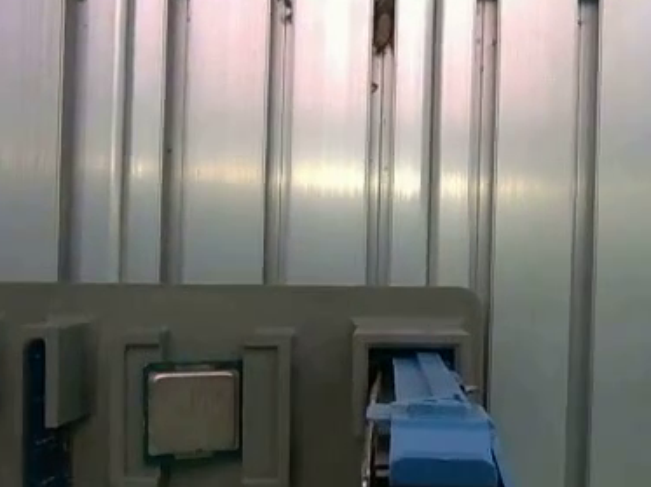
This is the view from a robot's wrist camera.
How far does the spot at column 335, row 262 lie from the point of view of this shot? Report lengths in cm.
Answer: 27.0
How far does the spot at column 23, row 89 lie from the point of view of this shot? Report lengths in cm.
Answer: 28.5
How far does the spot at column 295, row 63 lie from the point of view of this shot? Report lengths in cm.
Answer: 27.5
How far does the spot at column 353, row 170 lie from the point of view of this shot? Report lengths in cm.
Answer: 27.1
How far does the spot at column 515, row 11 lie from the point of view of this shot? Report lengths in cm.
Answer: 26.8
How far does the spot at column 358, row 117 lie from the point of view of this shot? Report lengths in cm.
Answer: 27.2
